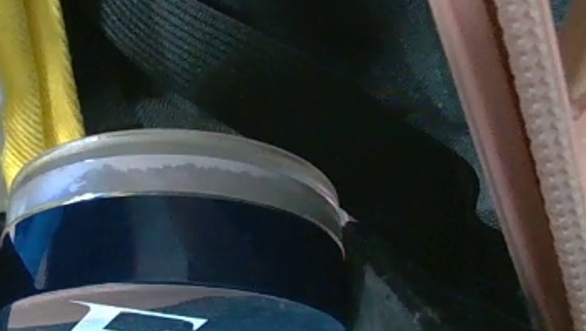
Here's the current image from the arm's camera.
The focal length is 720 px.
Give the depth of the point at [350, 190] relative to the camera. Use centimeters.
Around 18.0 centimeters.

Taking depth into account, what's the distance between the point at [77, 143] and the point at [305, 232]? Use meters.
About 0.040 meters, straight-line.

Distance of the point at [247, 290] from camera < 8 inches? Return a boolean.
True

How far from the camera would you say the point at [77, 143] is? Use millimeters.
116 millimeters, roughly.

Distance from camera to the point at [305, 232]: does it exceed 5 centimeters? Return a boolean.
True

